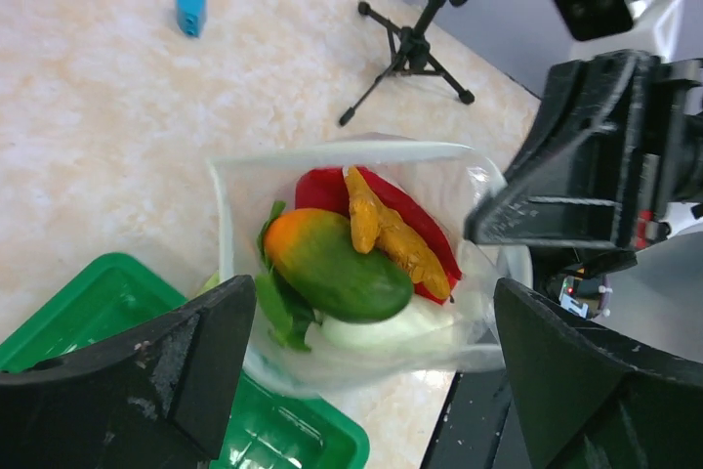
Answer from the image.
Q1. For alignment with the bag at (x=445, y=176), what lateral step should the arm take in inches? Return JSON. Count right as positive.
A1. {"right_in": 1.6}

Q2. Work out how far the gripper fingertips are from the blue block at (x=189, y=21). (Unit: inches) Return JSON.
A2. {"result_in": 16.9}

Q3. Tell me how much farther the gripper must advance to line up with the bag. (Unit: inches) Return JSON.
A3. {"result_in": 3.4}

